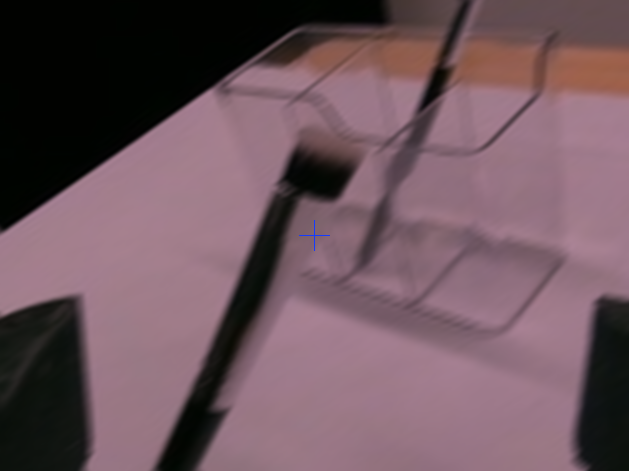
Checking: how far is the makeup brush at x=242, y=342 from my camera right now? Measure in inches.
Approximately 4.3 inches
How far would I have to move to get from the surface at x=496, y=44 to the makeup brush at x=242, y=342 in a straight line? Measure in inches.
Approximately 8.4 inches
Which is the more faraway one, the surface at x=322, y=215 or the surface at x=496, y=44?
The surface at x=496, y=44
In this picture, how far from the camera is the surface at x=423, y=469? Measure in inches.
Approximately 10.0 inches
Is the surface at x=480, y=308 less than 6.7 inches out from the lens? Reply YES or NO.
NO
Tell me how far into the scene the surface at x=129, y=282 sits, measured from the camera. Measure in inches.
Approximately 15.7 inches
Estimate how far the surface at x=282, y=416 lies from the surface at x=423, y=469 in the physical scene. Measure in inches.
Approximately 2.5 inches
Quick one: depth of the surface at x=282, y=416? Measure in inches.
Approximately 11.4 inches
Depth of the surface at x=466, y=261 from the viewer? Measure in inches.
Approximately 11.1 inches
